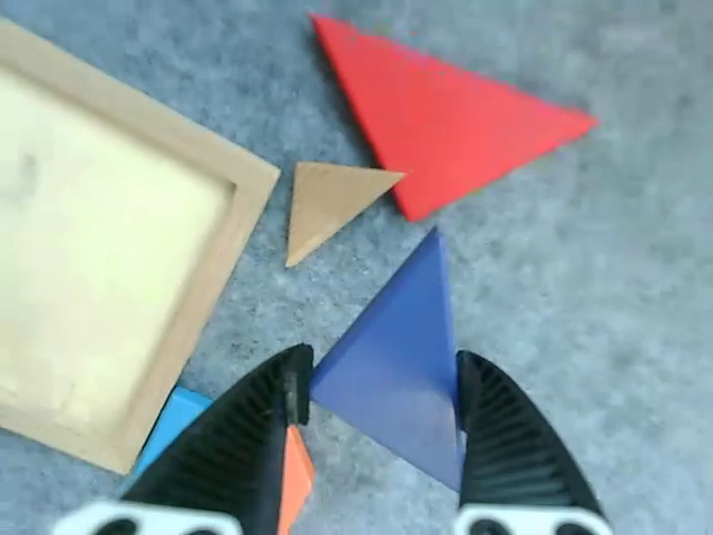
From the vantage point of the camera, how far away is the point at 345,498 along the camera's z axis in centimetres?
19.4

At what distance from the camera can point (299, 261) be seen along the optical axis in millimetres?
168

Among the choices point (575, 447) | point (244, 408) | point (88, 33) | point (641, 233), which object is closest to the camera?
point (244, 408)

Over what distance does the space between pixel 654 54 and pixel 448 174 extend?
0.249 feet

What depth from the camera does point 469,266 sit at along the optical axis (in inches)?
6.89

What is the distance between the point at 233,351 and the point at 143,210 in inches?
2.21

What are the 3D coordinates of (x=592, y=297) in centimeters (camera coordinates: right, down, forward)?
(8.0, 1.1, 18.1)

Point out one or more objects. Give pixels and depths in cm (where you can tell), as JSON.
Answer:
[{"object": "small tan triangle", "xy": [329, 201], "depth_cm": 15.7}, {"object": "light blue triangle", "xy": [167, 429]}, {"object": "square wooden tray", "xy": [240, 184], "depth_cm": 15.4}, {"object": "red triangle", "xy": [446, 117], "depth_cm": 15.7}, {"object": "dark blue triangle", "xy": [402, 368]}]

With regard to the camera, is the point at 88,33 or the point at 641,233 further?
the point at 641,233

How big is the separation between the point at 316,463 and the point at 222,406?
0.104 m

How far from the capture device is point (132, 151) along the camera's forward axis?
0.154 metres

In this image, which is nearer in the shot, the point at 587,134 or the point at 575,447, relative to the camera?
the point at 587,134

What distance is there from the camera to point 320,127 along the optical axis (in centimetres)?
16.0

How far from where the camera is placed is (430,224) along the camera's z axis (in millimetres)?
170

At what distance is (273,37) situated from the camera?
5.98 inches

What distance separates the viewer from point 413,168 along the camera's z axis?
159mm

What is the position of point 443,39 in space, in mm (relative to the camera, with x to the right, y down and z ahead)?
(23, -70, 155)

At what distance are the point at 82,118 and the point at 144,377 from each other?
85 millimetres
